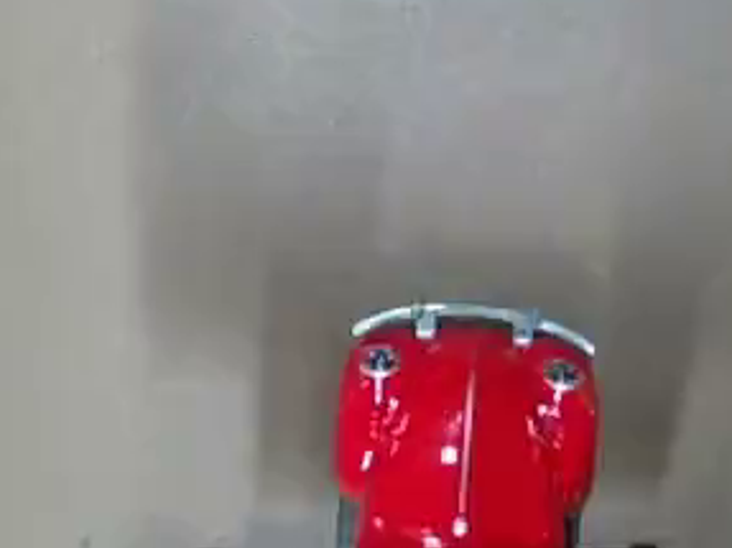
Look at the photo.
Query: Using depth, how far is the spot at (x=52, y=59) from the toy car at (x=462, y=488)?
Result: 10.7 centimeters.
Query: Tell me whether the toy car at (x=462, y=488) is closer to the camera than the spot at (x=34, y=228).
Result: Yep.
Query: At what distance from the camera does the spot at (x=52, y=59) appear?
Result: 18.6 centimeters.
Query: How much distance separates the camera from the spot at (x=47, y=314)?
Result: 19.4 centimeters.
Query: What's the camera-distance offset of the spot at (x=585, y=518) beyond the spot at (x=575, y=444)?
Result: 3.3 centimeters.
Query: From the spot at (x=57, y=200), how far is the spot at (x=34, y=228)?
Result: 0.7 centimeters.
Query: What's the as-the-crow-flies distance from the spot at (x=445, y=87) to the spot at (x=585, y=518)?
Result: 8.7 centimeters.
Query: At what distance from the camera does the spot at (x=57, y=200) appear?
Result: 19.0 centimeters.
